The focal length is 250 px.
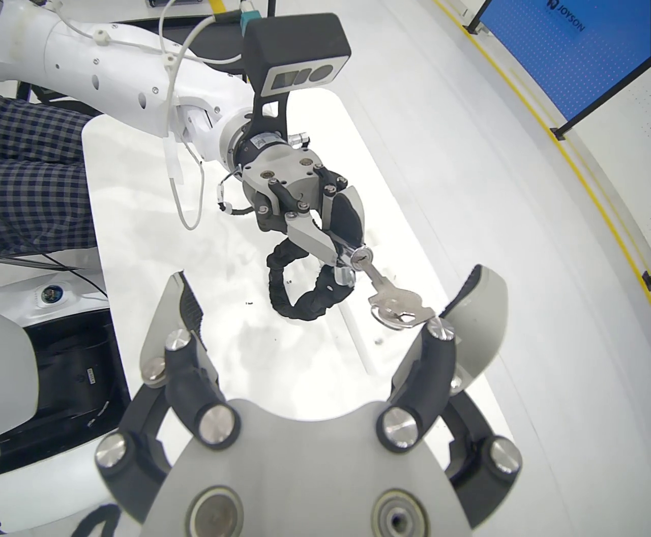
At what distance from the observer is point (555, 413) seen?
1.138 m

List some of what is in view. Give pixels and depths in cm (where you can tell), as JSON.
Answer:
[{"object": "key", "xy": [396, 304]}, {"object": "chrome lock cylinder", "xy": [358, 257], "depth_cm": 18.1}]

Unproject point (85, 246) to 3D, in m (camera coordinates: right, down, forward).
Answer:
(-0.539, -0.025, 0.538)

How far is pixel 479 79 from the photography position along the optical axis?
213.2cm

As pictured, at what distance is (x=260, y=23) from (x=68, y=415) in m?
0.900

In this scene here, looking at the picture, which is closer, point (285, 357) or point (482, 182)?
point (285, 357)

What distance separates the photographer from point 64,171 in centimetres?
48.2

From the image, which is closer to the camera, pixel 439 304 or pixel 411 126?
pixel 439 304

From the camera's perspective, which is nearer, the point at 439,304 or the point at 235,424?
the point at 235,424

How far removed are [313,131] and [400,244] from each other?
34.7 centimetres

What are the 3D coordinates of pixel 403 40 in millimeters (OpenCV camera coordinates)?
(780, -1956, 2064)

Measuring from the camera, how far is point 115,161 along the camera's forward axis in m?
0.457

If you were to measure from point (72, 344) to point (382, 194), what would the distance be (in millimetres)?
873

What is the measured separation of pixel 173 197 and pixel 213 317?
246mm

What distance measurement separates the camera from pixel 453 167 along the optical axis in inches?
63.31

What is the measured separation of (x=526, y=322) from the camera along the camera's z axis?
4.245ft

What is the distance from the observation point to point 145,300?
39.5 cm

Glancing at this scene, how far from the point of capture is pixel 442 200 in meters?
1.483
